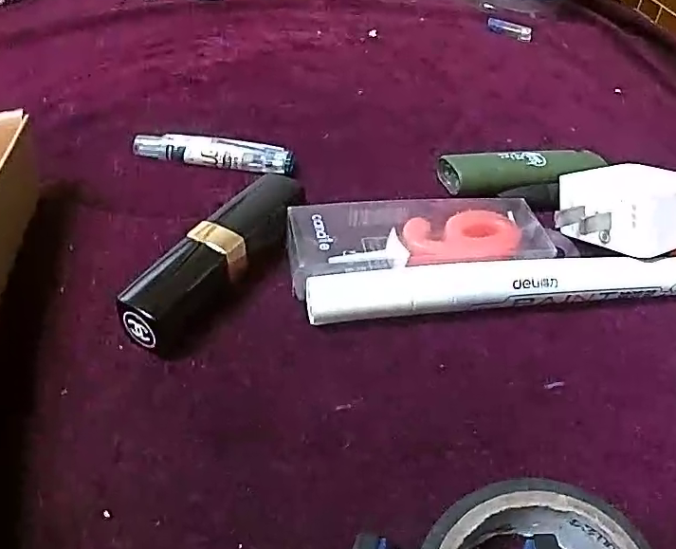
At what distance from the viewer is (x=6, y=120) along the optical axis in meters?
0.183

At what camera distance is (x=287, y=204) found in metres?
0.187

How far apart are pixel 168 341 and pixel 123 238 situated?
2.34 inches

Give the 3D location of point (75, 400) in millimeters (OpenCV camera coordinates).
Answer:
(-72, 30, 144)

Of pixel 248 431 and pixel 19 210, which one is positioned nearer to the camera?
pixel 248 431

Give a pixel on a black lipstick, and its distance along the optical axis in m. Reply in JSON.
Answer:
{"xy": [204, 265], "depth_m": 0.161}

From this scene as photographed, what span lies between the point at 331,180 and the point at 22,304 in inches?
4.75

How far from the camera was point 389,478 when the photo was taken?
0.132m

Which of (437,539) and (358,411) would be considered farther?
(358,411)

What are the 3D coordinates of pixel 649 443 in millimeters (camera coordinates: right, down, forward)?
(88, 46, 143)

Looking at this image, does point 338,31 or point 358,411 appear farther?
point 338,31

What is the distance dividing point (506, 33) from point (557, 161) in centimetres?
20.3

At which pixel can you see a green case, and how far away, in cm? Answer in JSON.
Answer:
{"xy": [519, 170], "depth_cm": 22.3}

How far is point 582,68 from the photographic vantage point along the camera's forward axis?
361 mm

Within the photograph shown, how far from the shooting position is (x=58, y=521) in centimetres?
11.8

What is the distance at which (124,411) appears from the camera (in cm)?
14.2

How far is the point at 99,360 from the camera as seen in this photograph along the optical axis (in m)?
0.154

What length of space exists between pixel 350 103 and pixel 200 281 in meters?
0.150

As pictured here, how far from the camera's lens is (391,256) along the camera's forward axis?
17.4cm

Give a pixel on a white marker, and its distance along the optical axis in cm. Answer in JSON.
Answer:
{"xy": [495, 293], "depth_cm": 17.0}
